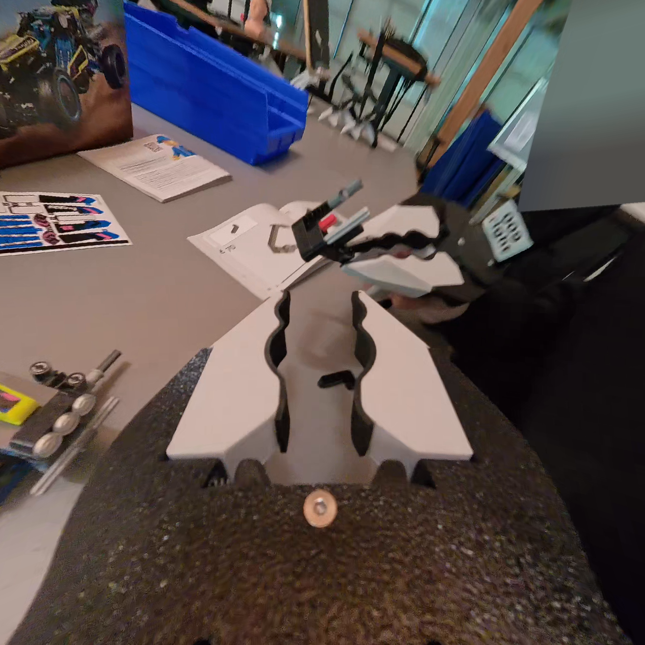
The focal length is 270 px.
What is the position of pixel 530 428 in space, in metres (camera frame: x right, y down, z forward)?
(0.166, 0.085, 0.216)

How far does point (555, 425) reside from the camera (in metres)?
0.203

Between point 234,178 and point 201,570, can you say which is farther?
point 234,178

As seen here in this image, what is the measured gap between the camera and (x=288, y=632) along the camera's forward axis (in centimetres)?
3.7

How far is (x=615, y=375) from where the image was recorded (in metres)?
0.188

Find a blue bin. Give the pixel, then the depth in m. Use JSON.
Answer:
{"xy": [209, 87], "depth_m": 0.387}

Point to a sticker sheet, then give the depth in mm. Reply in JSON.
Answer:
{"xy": [59, 220], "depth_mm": 221}

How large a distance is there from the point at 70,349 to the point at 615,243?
3.771ft

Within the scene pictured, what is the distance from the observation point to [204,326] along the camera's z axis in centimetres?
20.9

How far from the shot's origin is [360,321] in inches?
4.57

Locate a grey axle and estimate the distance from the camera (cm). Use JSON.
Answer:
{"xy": [349, 190], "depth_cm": 13.9}

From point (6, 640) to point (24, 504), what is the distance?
4.3cm

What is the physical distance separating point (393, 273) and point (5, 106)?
33.3 cm

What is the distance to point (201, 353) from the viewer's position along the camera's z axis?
9.2 centimetres

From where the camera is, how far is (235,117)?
15.96 inches

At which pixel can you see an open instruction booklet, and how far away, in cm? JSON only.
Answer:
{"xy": [251, 244], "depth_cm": 28.6}

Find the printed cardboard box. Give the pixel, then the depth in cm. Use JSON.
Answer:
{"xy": [59, 70], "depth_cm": 24.0}

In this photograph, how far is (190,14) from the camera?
2290mm

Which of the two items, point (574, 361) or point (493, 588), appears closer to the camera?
point (493, 588)

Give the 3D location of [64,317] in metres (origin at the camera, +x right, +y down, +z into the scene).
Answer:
(-0.164, -0.003, 0.172)

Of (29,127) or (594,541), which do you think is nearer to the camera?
(594,541)

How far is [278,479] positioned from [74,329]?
157 millimetres

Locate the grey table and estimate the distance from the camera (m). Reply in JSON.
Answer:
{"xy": [122, 314], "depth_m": 0.189}
